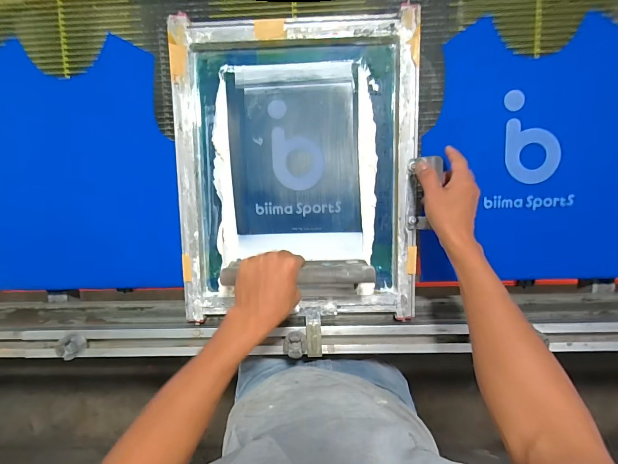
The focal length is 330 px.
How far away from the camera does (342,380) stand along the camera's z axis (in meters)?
0.57

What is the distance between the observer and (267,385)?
558 mm

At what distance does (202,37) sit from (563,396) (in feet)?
2.18

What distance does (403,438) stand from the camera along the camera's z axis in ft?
1.34

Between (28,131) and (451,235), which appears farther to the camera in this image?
(28,131)

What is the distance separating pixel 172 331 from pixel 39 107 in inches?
18.27

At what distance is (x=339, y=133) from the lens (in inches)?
22.71

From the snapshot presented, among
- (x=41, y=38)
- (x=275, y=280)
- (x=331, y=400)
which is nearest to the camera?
(x=275, y=280)

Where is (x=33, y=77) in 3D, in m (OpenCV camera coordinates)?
(-0.477, -0.267, 0.563)

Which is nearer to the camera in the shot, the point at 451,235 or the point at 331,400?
the point at 451,235

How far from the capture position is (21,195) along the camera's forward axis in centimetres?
60.5

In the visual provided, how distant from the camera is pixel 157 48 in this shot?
1.830 ft

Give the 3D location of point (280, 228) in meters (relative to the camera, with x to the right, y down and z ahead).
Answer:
(-0.051, -0.005, 0.590)

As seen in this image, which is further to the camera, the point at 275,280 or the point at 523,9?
the point at 523,9

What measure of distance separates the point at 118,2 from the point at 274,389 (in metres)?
0.70

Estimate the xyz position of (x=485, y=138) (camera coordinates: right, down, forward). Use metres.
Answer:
(0.299, -0.159, 0.587)

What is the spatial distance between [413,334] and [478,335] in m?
0.17

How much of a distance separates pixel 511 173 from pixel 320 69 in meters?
0.37

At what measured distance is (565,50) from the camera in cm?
55.5

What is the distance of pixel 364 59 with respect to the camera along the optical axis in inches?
22.06

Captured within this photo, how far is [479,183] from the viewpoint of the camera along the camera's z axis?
60.4cm

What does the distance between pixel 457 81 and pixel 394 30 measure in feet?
0.45

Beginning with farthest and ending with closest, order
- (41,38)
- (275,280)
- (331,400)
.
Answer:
1. (41,38)
2. (331,400)
3. (275,280)
